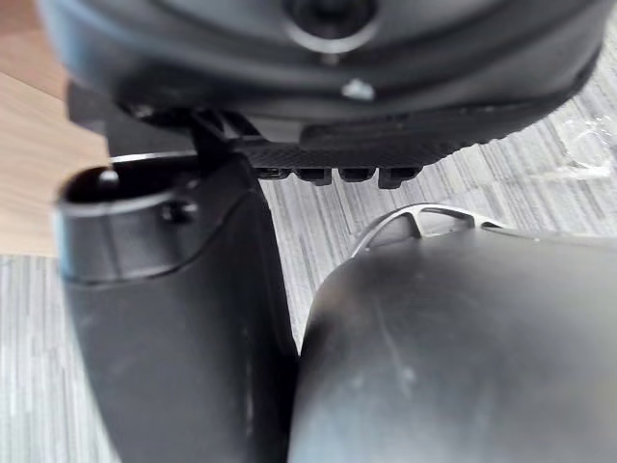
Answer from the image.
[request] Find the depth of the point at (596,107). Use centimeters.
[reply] 50.7 cm
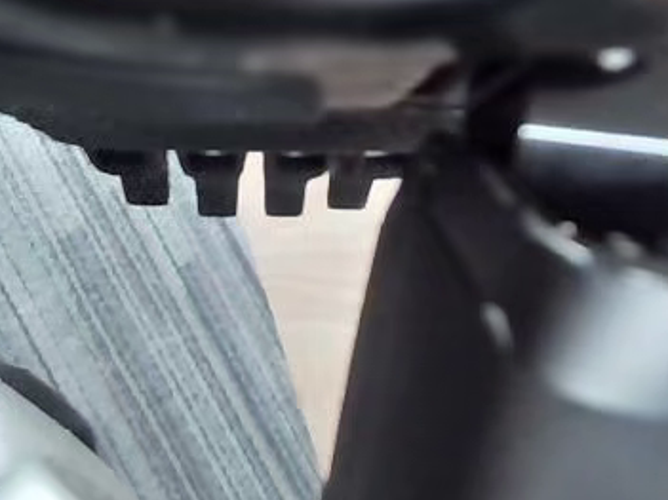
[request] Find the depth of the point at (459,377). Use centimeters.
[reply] 4.8 cm
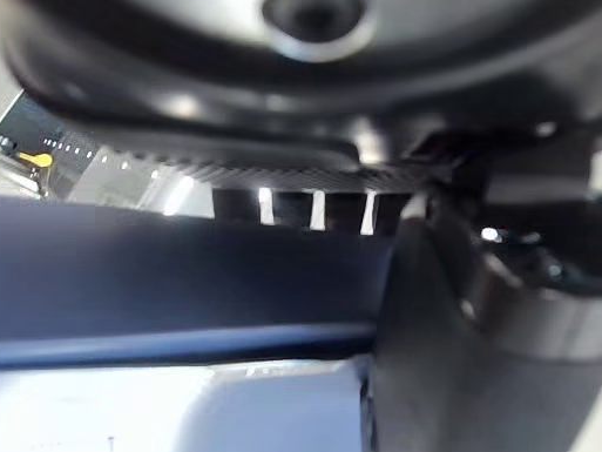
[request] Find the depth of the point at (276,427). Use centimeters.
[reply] 7.6 cm
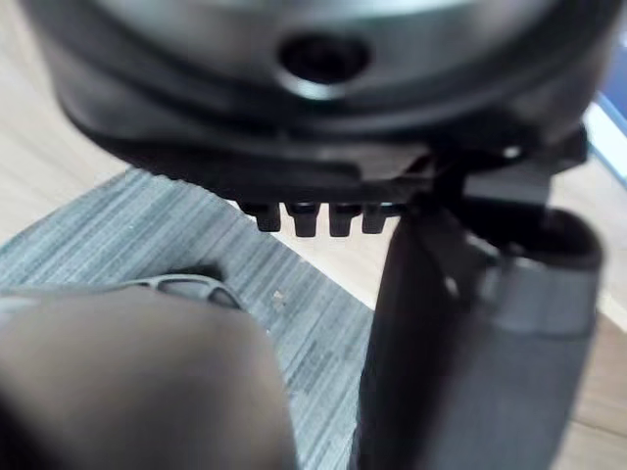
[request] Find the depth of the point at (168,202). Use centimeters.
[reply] 56.4 cm
